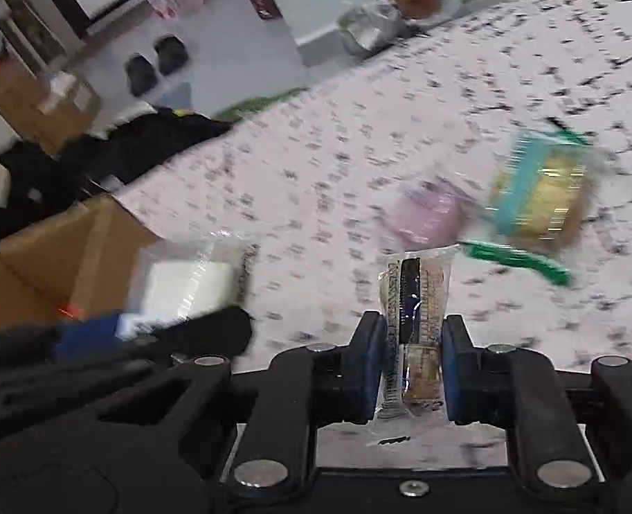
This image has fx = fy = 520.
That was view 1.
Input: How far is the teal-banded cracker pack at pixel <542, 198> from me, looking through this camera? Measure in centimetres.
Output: Approximately 23.2 centimeters
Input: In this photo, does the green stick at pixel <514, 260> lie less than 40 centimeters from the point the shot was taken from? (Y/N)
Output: Y
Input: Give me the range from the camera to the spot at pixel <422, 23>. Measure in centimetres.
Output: Approximately 112.1 centimeters
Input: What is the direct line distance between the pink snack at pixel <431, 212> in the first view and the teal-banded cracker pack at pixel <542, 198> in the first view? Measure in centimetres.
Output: Approximately 6.1 centimeters
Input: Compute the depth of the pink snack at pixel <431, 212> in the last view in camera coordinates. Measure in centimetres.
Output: Approximately 27.0 centimeters
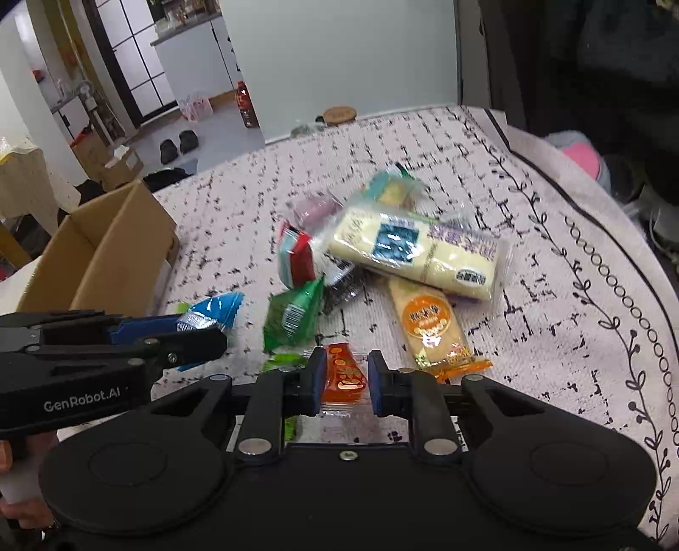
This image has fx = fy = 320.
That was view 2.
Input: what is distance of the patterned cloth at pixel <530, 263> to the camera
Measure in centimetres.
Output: Approximately 21.7 centimeters
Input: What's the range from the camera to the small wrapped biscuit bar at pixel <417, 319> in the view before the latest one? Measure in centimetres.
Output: Approximately 12.9 centimeters
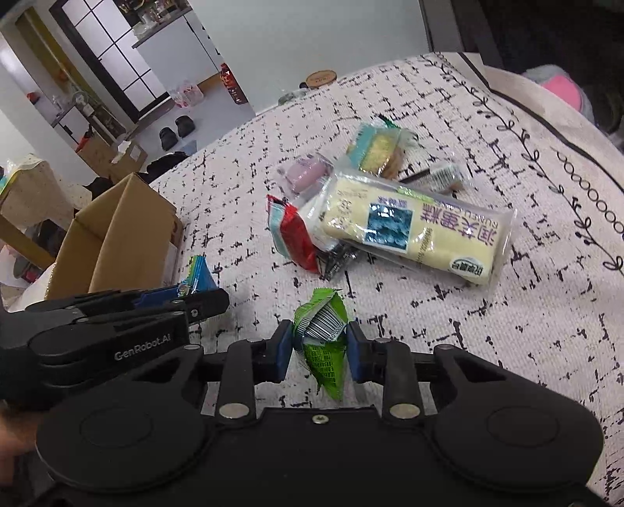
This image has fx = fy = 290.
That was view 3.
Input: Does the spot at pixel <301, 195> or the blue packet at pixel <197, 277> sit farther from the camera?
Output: The spot at pixel <301, 195>
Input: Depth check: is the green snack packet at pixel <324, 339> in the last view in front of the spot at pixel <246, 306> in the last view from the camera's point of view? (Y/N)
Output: Y
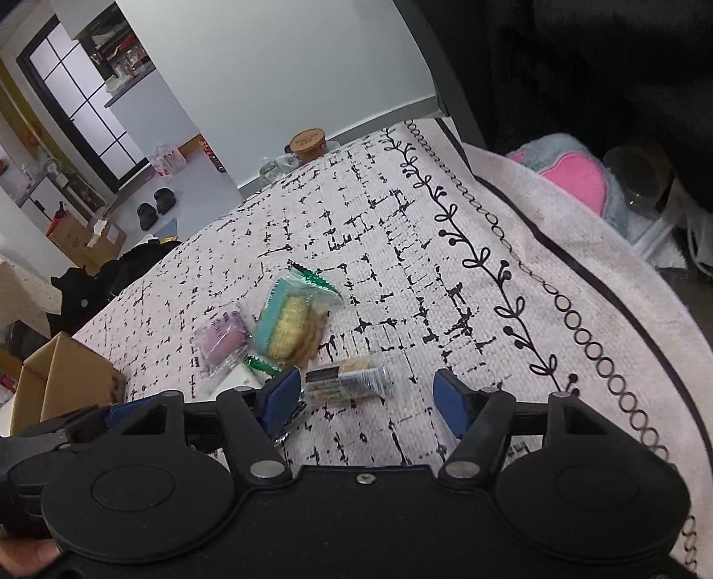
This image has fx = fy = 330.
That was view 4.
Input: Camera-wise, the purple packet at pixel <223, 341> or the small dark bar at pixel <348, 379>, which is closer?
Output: The small dark bar
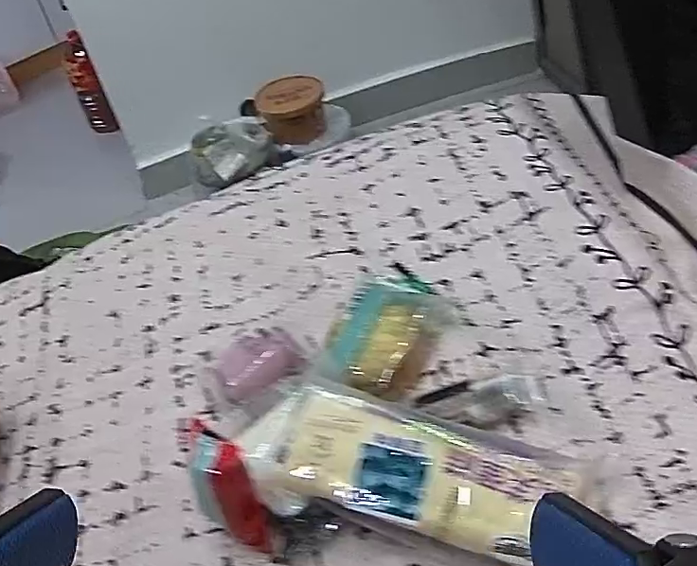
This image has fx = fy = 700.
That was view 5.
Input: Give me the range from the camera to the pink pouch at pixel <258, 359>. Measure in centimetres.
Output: Approximately 34.9 centimeters
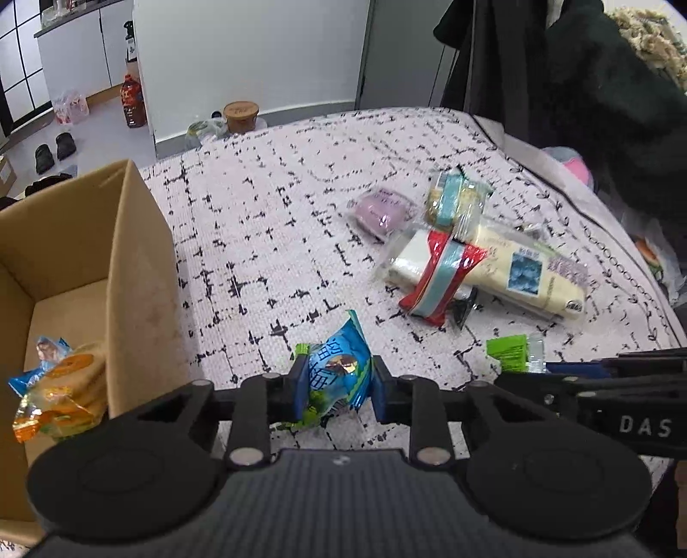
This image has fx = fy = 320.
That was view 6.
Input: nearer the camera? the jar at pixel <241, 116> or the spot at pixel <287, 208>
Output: The spot at pixel <287, 208>
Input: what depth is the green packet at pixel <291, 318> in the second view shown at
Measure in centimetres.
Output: Approximately 20.4 centimeters
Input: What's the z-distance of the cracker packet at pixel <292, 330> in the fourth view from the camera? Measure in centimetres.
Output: Approximately 20.4 centimeters
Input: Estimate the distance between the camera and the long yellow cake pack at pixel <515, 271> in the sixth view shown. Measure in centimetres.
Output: Approximately 19.7 centimeters
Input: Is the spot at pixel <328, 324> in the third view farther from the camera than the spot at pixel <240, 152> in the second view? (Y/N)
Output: N
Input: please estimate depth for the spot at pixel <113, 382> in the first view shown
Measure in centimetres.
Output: Approximately 12.2 centimeters
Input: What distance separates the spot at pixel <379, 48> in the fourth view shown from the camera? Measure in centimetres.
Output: Approximately 99.8 centimeters
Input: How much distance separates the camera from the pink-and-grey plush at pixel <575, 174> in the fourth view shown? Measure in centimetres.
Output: Approximately 16.6 centimeters
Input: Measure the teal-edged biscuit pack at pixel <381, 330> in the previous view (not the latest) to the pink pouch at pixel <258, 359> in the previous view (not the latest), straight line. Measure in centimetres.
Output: Approximately 6.5 centimeters
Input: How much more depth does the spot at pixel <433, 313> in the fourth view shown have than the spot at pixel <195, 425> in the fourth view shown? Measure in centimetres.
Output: Approximately 12.2 centimeters
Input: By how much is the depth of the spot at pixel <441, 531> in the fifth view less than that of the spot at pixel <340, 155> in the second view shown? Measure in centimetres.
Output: 10.7 centimeters
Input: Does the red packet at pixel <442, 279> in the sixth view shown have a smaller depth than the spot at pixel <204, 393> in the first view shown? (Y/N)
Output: N
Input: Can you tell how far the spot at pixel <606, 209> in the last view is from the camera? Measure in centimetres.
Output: Approximately 27.6 centimeters
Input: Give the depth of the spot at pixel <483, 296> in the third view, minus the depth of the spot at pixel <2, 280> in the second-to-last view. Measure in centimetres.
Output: -98.9 centimeters
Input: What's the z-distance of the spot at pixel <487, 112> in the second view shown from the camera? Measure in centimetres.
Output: Approximately 36.7 centimeters
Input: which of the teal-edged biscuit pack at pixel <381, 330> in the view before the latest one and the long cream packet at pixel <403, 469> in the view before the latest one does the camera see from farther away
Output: The teal-edged biscuit pack
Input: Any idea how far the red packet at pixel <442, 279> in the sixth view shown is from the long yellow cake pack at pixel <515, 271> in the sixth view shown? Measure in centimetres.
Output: Approximately 6.5 centimeters
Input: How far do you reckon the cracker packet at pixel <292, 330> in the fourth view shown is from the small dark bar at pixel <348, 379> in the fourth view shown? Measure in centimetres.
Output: Approximately 5.5 centimeters
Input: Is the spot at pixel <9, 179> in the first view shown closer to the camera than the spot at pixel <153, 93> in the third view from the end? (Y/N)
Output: Y
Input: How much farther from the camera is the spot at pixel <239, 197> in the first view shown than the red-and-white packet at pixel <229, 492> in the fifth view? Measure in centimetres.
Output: 12.5 centimeters
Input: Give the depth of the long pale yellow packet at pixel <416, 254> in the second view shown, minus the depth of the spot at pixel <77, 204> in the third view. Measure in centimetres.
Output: -63.4 centimeters
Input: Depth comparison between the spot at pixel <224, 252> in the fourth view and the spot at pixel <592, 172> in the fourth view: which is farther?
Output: The spot at pixel <224, 252> in the fourth view
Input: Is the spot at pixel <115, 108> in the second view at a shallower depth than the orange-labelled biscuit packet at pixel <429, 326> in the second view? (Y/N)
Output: N
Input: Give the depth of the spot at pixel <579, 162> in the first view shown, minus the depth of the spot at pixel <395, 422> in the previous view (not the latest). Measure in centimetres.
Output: -4.0 centimeters
